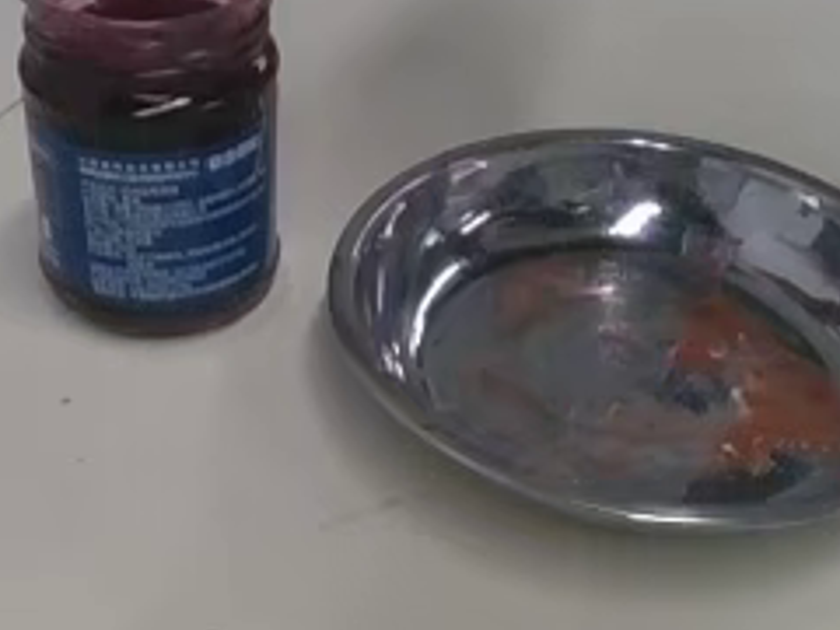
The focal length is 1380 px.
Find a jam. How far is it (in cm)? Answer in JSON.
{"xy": [152, 85], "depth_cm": 28.1}
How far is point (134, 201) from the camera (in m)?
0.296
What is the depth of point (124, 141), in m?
0.287
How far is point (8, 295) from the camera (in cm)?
33.7
